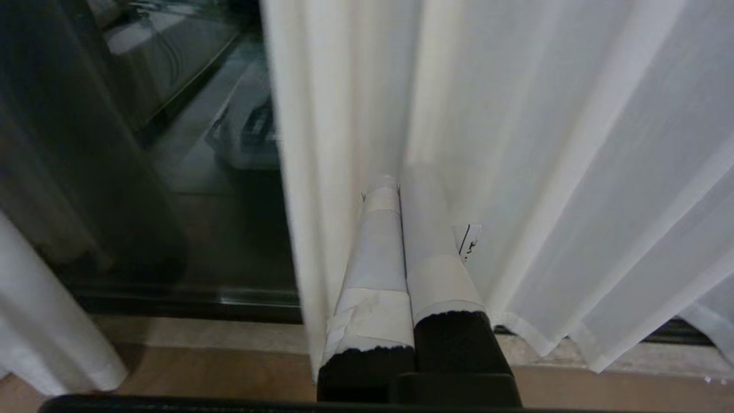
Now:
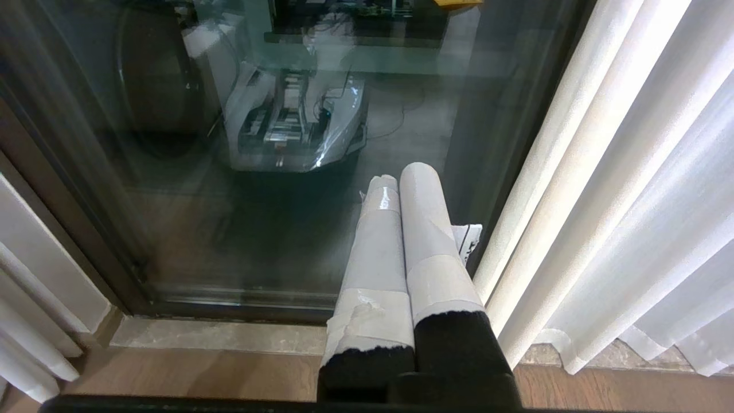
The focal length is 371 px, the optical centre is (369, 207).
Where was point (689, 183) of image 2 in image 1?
[503, 186]
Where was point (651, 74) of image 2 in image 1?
[402, 71]
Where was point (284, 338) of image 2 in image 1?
[175, 335]
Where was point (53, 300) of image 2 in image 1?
out of view
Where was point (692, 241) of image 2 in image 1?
[514, 244]
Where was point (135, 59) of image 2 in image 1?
out of view
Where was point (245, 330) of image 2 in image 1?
[138, 326]
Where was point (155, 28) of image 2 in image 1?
out of view
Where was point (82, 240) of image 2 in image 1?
out of view
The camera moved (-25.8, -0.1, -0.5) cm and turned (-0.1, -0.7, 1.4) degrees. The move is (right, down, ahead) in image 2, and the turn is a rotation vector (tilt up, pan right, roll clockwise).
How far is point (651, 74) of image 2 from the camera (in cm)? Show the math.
Match in image 1: (402, 71)
Lens distortion: small
With the camera's turn undone = (402, 71) rotated by (0.1, 0.7, -1.4) degrees = (403, 69)
Parallax in x = 403 - 651 = -248 px
Pixels from centre = 403 - 369 = 34 px
Depth = (focal length · move right - pixels from centre · move ahead) / parallax = (371 · (-25.8) - 34 · (-0.5)) / (-248) = (-9571.8 - (-17)) / (-248) = -9554.8 / (-248) = 38.5 cm
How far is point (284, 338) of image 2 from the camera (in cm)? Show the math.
Match in image 1: (175, 335)
Lens distortion: small
With the camera's turn undone = (175, 335) rotated by (0.1, 0.7, -1.4) degrees = (184, 338)
Parallax in x = 184 - 284 = -100 px
Pixels from centre = 184 - 369 = -185 px
Depth = (focal length · move right - pixels from centre · move ahead) / parallax = (371 · (-25.8) - (-185) · (-0.5)) / (-100) = (-9571.8 - 92.5) / (-100) = -9664.3 / (-100) = 96.6 cm
